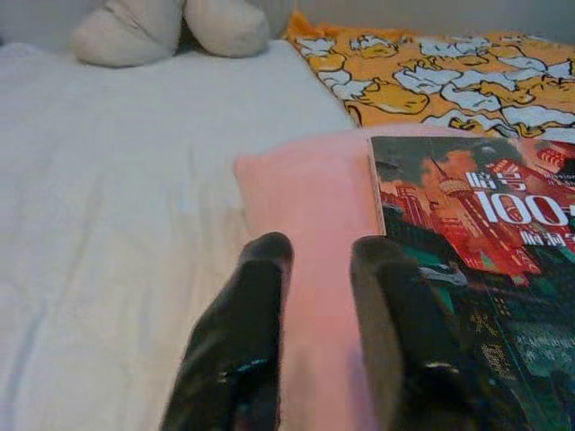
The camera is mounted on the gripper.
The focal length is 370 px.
Any idea how far point (536, 145) is from point (255, 48) in inches? 31.9
Okay, point (198, 29) versus point (536, 145): which one's closer to the camera? point (536, 145)
how much further back is point (425, 112) compared to point (344, 176)
Answer in inches. 15.4
I'm checking: point (221, 14) further than 20 inches from the camera? Reply YES or NO. YES
Let me know the depth of point (255, 48). Answer in inches. 35.8
distance from camera to point (99, 64) in inches? 33.6
